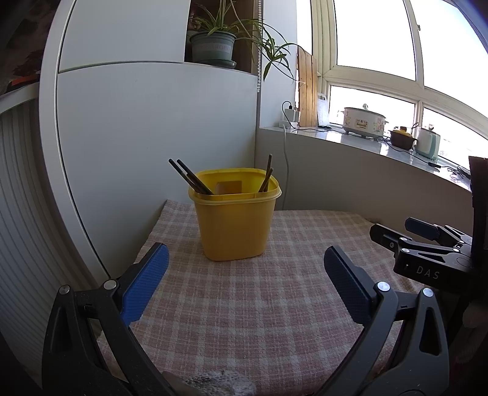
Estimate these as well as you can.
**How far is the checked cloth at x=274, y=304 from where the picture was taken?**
9.6 inches or so.

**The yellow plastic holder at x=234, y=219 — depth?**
I'd estimate 11.0 inches.

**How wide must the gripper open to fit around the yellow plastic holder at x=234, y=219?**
Maybe 4.7 inches.

